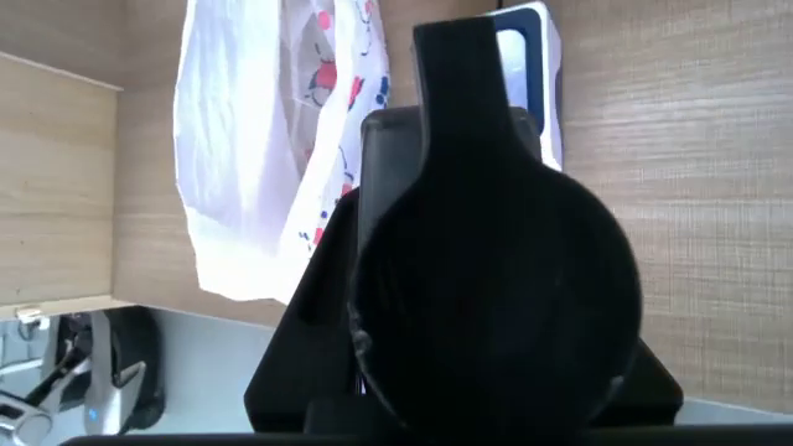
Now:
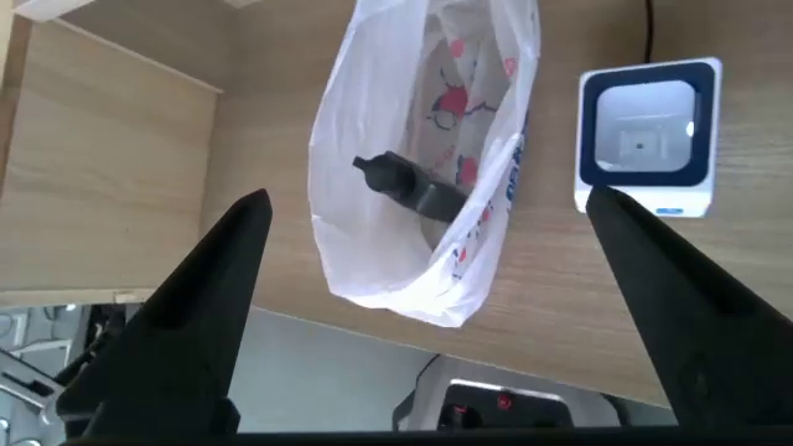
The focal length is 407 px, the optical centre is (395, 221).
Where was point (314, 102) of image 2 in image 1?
hidden
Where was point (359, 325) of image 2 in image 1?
[260, 317]
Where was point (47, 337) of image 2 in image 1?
[23, 358]
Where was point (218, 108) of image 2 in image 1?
[121, 107]
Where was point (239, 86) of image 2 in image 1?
[138, 82]
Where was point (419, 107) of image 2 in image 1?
[296, 86]
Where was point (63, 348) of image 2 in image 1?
[39, 368]
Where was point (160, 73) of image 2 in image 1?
[43, 74]
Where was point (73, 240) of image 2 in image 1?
out of view
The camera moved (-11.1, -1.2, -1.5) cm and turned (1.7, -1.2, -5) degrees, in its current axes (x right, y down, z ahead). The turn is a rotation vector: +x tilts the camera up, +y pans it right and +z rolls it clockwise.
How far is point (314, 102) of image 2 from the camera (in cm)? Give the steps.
Same point in image 1: hidden, so can't triangulate
Depth by eye ≈ 55.7 cm
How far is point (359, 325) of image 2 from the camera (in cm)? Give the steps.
Same point in image 1: (260, 317)
Lens distortion: small
Without the rotation = (260, 317) rotated by (-1.7, 1.2, 5) degrees = (260, 317)
Disparity in x = 260 - 359 = -99 px
Pixels from centre = 260 - 395 = -135 px
Depth = (focal length · move right - pixels from centre · move ahead) / disparity = (407 · (-11.1) - (-135) · (-1.5)) / (-99) = (-4517.7 - 202.5) / (-99) = -4720.2 / (-99) = 47.7 cm
